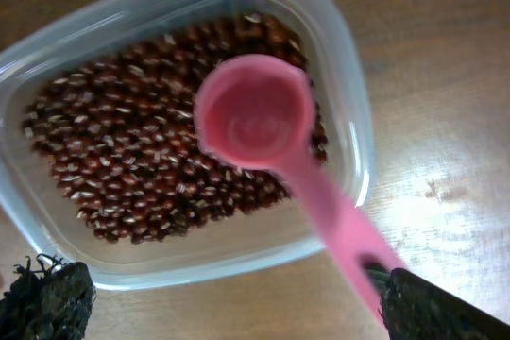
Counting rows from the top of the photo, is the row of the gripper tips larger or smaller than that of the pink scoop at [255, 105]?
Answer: The row number is larger for the gripper tips.
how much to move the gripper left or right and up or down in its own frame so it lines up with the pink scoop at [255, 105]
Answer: Shift 0.6 cm to the right and 4.1 cm up.
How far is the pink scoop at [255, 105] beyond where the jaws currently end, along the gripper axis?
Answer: Around 6.4 cm to go.
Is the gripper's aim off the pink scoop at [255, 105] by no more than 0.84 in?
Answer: Nope
